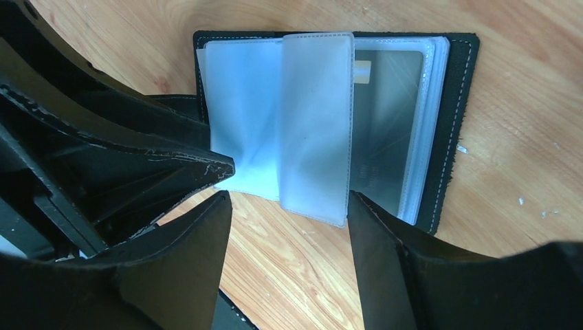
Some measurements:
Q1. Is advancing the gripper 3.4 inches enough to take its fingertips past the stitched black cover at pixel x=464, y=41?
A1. Yes

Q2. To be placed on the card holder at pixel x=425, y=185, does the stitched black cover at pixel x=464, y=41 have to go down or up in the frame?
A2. Down

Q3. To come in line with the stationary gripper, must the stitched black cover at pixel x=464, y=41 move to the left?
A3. Yes

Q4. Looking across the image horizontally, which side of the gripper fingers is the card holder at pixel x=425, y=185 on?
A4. Right

